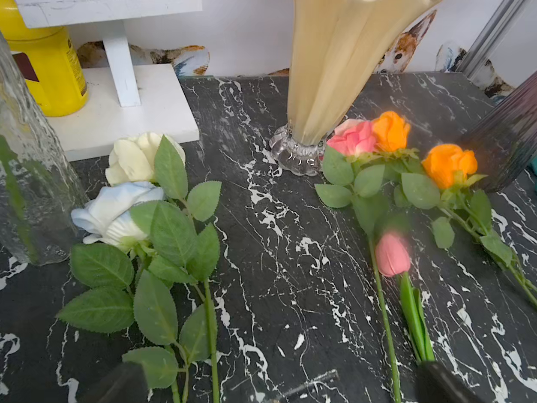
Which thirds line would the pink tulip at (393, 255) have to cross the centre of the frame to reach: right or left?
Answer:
left
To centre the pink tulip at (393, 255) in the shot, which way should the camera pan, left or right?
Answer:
right
